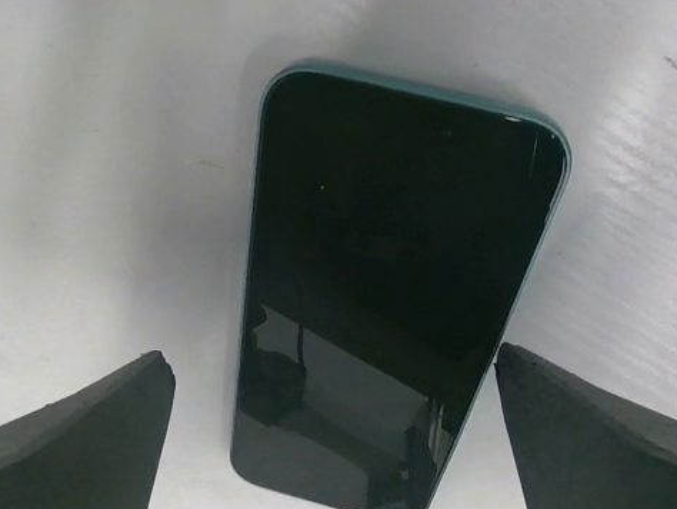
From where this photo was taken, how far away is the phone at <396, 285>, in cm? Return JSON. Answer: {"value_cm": 15}
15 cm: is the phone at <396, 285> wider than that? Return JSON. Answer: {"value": false}
